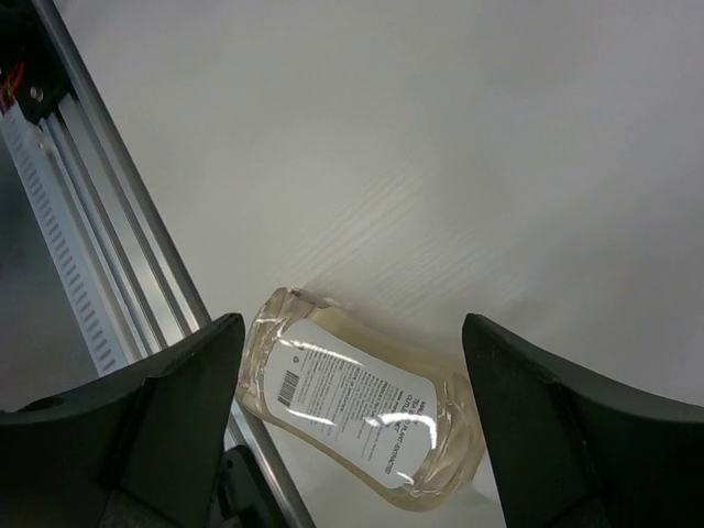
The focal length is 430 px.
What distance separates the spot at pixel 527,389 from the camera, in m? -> 0.094 meters
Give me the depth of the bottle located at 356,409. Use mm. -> 248 millimeters
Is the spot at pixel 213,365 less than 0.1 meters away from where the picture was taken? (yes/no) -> no
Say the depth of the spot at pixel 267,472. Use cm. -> 32.4 centimeters
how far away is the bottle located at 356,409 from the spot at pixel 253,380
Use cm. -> 7.6 centimeters
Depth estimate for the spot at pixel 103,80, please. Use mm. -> 431 millimeters
